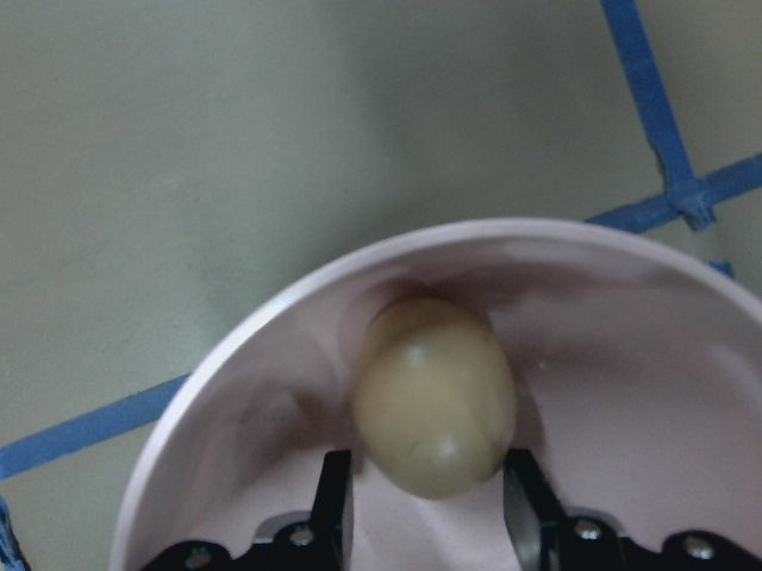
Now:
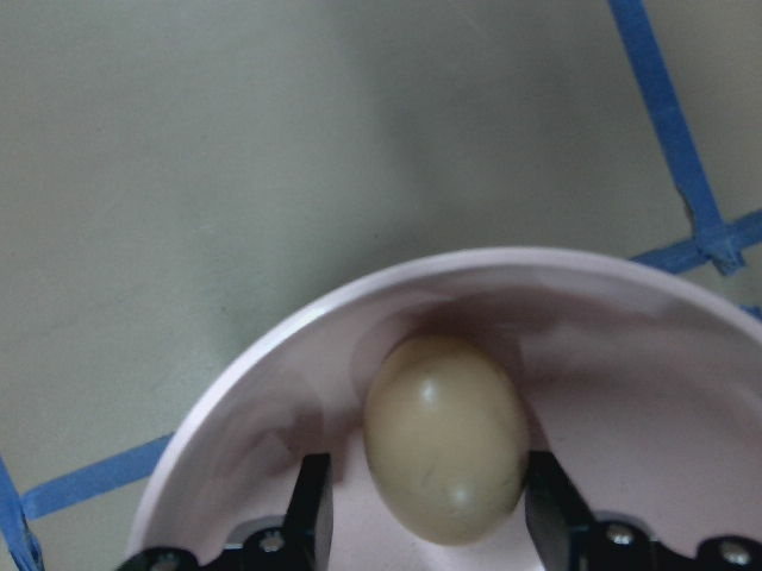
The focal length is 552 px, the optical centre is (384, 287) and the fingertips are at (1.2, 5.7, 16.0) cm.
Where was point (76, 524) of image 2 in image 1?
[44, 484]
